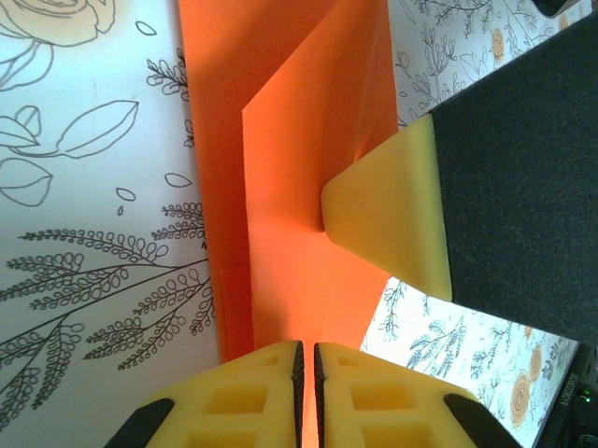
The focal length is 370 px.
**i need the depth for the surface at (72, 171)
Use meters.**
Roughly 0.077 meters.

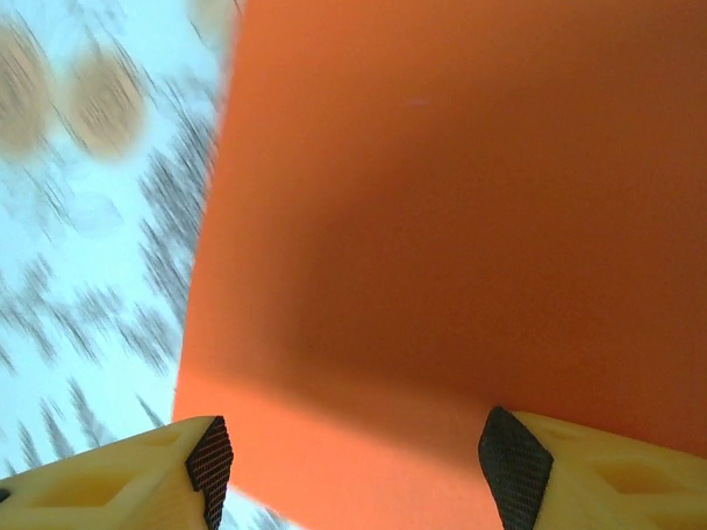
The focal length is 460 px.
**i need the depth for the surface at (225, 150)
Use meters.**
Roughly 0.106 meters.

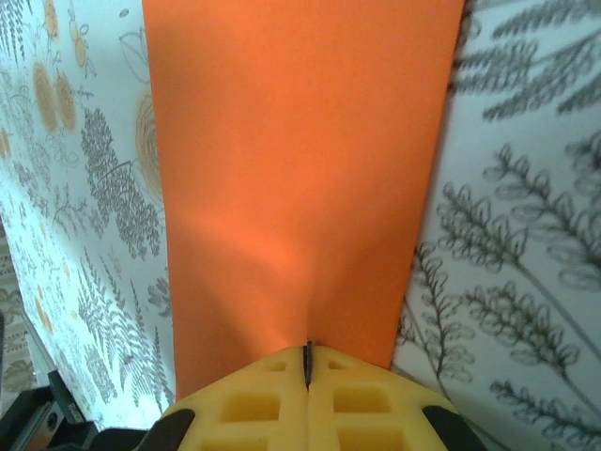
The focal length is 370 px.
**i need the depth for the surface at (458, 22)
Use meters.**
Roughly 0.053 meters.

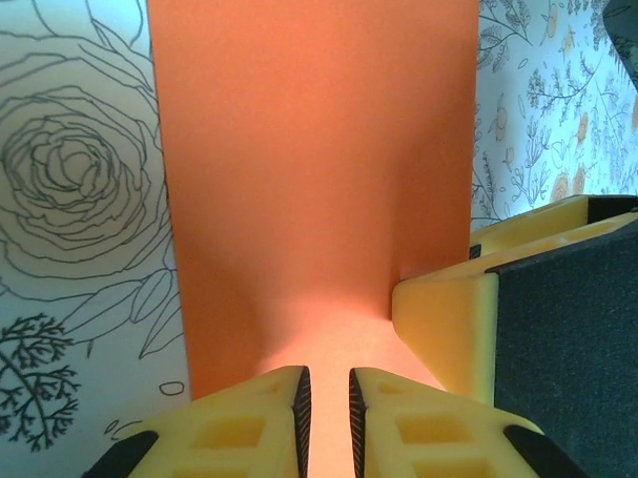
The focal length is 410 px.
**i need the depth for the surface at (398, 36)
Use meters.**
Roughly 0.111 meters.

